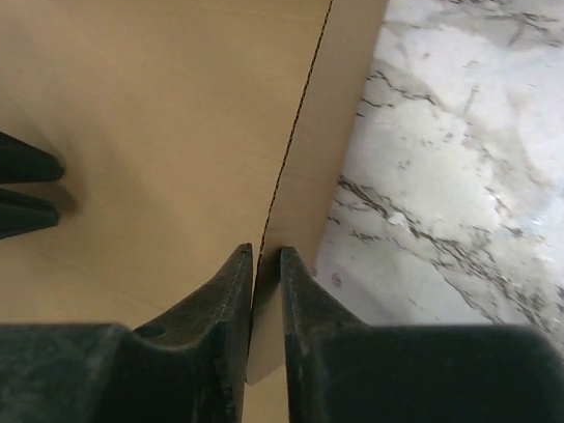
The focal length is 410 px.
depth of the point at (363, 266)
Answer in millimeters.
Estimated at 179 mm.
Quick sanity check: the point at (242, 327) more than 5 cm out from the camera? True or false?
true
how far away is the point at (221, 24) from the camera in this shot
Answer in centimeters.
20.1 cm from the camera.
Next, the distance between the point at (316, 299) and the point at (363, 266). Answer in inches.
I get 3.5 in.
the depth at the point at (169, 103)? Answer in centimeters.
It's about 21.1 cm away.
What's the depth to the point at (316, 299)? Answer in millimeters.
Depth: 94 mm.
